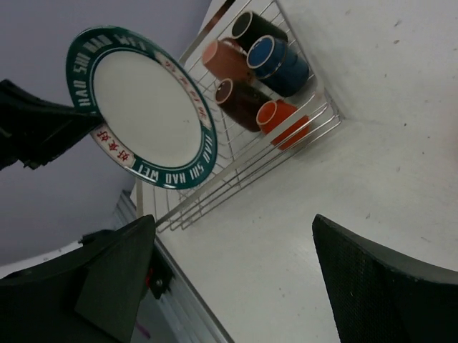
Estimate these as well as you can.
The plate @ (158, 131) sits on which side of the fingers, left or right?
Left

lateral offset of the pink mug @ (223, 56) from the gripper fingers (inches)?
0.7 in to the left

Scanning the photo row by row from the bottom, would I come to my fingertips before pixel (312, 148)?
Yep

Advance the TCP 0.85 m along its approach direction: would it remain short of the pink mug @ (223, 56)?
Nope

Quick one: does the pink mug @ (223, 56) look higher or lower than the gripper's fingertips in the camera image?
Higher

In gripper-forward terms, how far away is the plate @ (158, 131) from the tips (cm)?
16.9 cm

